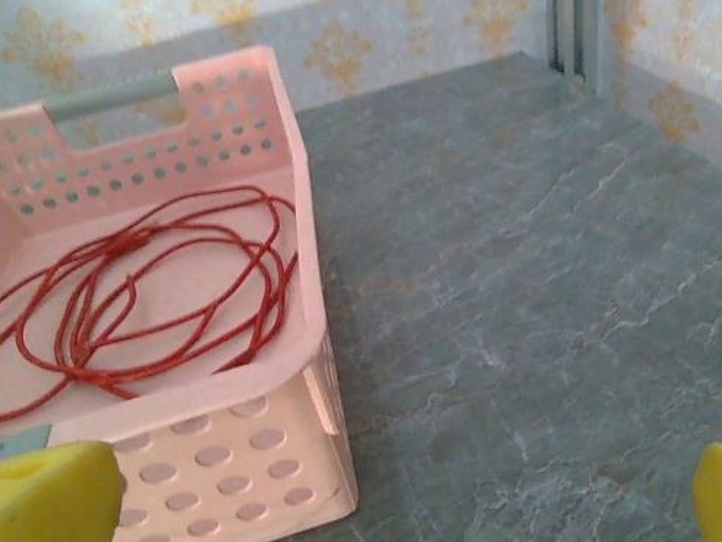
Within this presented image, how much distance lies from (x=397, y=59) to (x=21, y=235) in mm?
319

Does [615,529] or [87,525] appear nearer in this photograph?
[87,525]

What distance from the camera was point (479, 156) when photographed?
1.197 ft

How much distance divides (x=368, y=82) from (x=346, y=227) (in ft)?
0.729

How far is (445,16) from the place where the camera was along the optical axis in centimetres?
48.3

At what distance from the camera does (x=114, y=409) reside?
134 millimetres

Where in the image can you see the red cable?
(131, 302)

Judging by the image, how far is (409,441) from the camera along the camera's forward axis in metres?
0.209

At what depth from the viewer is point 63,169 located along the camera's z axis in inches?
14.96

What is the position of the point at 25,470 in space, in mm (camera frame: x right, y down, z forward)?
(-47, 28, 84)

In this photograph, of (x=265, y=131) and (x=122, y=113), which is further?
(x=122, y=113)

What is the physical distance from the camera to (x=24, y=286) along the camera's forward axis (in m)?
0.339

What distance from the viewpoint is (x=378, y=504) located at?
0.192 meters

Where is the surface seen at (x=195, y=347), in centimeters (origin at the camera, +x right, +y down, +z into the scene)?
(-7.5, 3.5, 27.0)

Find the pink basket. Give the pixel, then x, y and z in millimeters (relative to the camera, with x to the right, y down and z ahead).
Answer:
(226, 473), at (-35, 53, 155)

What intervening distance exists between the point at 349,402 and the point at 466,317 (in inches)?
2.53

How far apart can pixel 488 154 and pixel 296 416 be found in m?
0.262

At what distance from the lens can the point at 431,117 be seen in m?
0.427

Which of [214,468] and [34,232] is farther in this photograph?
[34,232]
